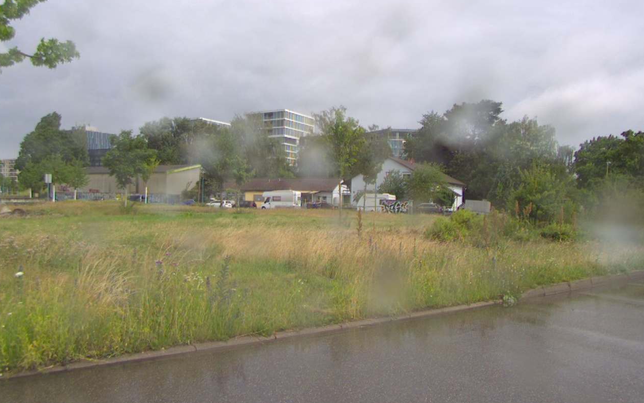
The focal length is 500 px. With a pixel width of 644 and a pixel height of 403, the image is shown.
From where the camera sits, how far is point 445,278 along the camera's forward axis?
8.65 metres

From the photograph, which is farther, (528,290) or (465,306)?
(528,290)

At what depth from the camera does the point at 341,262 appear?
31.4 ft

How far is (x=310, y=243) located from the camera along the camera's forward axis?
34.1 feet

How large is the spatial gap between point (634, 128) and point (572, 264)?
56.5 metres

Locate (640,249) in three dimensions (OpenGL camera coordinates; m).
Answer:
(8.34, -1.22, -14.28)

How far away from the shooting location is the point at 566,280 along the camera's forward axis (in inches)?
409

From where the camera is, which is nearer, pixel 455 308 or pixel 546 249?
pixel 455 308

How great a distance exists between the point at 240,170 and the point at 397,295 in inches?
1333

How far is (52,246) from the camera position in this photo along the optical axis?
27.6 feet

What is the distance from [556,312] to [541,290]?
85 cm

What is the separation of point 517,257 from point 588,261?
238 centimetres

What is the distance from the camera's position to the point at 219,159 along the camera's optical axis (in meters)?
46.4

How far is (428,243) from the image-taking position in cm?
1138

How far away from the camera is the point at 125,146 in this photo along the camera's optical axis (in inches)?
1332

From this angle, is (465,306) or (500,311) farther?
(500,311)

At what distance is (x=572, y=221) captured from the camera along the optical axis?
17.4 metres

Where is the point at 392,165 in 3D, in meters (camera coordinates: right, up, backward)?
(9.72, 4.93, -72.25)

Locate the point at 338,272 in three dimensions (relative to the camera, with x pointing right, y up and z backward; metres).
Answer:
(0.28, -1.24, -9.08)

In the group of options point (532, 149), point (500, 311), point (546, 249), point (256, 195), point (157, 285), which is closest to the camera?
point (157, 285)

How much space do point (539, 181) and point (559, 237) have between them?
6.58 metres

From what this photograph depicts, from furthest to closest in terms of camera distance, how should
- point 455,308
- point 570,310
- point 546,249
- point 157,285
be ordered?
point 546,249 → point 570,310 → point 455,308 → point 157,285

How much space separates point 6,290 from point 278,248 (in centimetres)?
543
